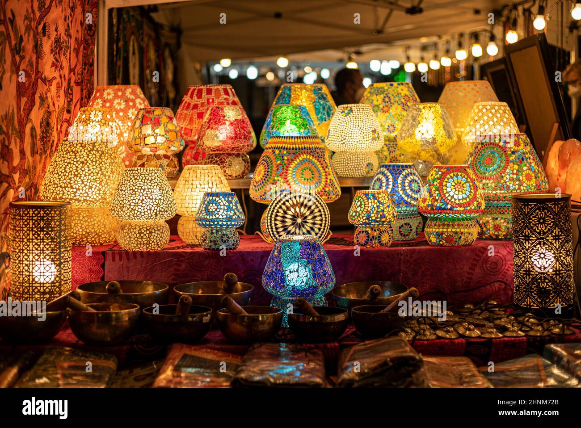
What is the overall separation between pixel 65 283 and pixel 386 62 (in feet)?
29.6

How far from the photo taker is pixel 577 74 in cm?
376

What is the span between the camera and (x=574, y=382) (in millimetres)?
2412

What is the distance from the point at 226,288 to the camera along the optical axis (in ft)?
9.49

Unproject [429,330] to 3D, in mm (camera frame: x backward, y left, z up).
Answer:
(-2779, -592, -495)

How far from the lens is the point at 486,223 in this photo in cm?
342

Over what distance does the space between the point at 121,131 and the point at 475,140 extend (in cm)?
195

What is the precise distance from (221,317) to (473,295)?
1.32 meters

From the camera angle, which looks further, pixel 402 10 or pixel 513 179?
pixel 402 10

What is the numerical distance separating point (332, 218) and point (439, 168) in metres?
3.10

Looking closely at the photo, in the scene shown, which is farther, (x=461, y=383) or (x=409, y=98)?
(x=409, y=98)

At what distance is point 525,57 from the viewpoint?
4.20 meters

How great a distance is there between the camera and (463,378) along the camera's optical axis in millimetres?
2463

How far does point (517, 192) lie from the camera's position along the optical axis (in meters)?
3.31

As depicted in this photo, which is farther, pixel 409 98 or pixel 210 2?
pixel 210 2

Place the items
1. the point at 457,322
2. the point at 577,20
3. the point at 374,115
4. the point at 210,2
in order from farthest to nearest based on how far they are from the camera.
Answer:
the point at 577,20
the point at 210,2
the point at 374,115
the point at 457,322

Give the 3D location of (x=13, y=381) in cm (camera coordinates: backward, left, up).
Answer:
(-238, 101, -61)

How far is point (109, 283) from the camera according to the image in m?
2.85

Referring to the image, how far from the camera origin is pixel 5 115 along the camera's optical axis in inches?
114

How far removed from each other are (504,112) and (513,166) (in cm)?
35

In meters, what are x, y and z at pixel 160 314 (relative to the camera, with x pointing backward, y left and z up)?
(-2.64, 0.52, -0.41)

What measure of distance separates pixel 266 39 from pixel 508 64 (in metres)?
3.01

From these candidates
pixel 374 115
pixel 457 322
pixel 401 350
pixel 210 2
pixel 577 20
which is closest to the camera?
pixel 401 350
